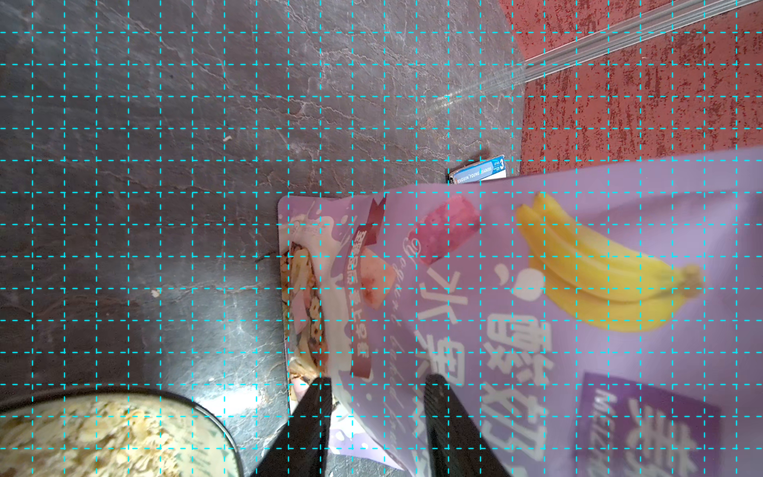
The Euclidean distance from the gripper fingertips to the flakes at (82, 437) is 10.5 cm.
